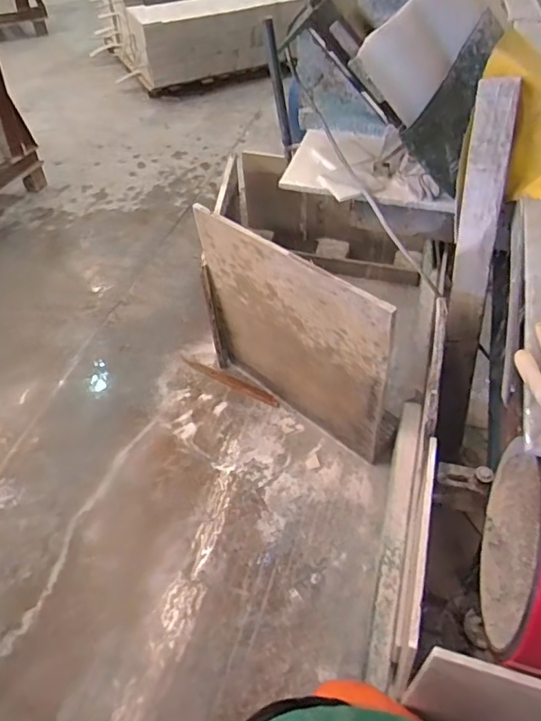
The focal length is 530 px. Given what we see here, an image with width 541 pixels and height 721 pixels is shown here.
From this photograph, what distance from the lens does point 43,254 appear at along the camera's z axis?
1.988 metres

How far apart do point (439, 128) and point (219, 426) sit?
0.967m

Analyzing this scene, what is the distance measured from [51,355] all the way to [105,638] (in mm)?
899

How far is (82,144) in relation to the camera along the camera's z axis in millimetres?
2457

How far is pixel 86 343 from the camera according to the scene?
176.8 centimetres

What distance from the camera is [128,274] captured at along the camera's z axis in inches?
75.65

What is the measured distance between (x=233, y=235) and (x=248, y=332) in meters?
0.321

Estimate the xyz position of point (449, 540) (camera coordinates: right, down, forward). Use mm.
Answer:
(424, 423, 1252)

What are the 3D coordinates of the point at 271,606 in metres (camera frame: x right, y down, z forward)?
(0.004, 0.538, 1.195)

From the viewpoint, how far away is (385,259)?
179.6 cm

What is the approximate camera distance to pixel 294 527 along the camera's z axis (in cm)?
131.5

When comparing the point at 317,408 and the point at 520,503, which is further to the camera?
the point at 317,408

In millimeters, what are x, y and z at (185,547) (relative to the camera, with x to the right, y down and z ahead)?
(-198, 437, 1284)

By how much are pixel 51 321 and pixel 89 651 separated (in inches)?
41.39

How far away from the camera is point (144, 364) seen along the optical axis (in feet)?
5.512

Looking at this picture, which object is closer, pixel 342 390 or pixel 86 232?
pixel 342 390

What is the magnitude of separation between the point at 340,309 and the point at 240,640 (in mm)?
727

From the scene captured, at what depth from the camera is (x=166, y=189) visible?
2.227 m

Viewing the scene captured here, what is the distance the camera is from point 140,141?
2463 millimetres

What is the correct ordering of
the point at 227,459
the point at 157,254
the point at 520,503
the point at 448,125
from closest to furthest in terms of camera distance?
the point at 520,503, the point at 448,125, the point at 227,459, the point at 157,254

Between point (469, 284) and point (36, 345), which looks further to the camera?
point (36, 345)

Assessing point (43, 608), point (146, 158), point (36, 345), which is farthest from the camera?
point (146, 158)

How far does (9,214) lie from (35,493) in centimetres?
123.8
